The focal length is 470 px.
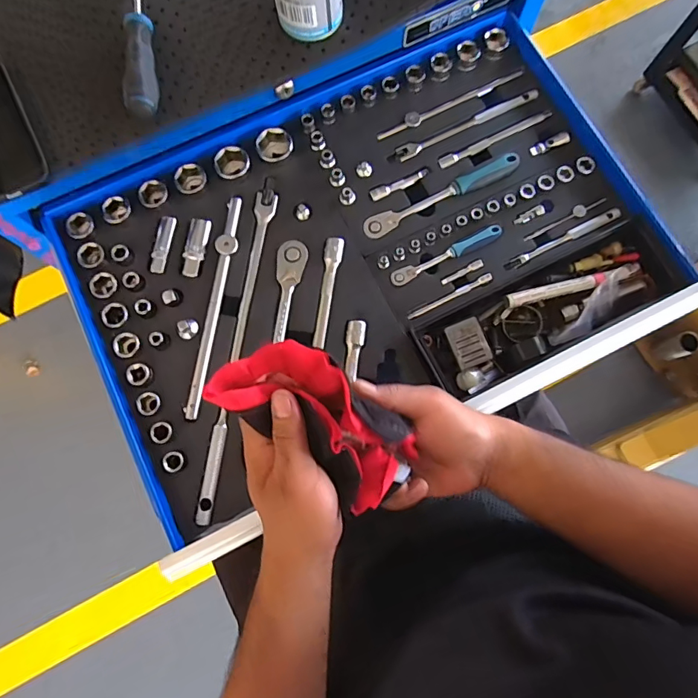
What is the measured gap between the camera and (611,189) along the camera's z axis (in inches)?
20.57

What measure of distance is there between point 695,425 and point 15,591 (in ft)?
6.849

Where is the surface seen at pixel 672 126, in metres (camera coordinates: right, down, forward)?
(1.067, -0.733, 1.538)

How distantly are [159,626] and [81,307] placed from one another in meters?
1.536

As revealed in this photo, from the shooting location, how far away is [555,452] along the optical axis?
359mm

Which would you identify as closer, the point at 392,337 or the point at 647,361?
the point at 392,337

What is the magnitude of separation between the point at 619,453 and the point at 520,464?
3.498ft

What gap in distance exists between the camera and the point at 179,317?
19.76 inches

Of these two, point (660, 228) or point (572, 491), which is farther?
point (660, 228)

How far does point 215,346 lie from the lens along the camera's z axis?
0.493 m

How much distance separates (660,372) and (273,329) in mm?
1262

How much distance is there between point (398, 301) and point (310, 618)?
1.001 feet

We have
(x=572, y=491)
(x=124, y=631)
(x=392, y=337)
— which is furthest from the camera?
(x=124, y=631)

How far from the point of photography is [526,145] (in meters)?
0.537

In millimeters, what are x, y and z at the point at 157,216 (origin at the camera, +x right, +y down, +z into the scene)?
(-216, -150, 527)

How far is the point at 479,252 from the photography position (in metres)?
0.507

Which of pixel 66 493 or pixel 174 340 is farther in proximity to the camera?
pixel 66 493

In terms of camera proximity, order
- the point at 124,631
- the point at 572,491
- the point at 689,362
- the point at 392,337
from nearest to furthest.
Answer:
the point at 572,491
the point at 392,337
the point at 689,362
the point at 124,631

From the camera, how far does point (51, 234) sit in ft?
1.682

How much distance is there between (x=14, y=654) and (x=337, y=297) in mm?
1637

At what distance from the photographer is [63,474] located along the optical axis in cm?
167.6

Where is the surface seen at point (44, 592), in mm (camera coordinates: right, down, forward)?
(-1010, 806, 1549)

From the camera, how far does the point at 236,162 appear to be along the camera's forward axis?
54.7 centimetres
